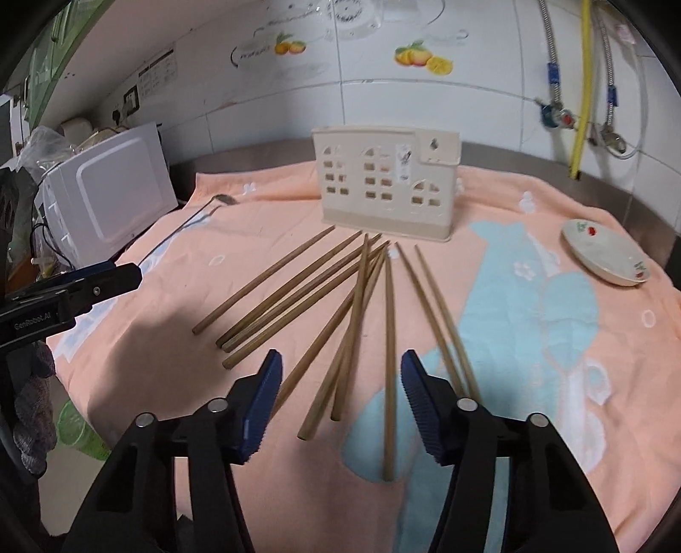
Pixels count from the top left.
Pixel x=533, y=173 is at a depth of 338 mm.
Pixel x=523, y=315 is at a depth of 211 mm.
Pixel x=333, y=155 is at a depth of 314 mm.
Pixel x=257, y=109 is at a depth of 429 mm.
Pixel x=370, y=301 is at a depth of 248 mm.
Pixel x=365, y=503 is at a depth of 115 mm.
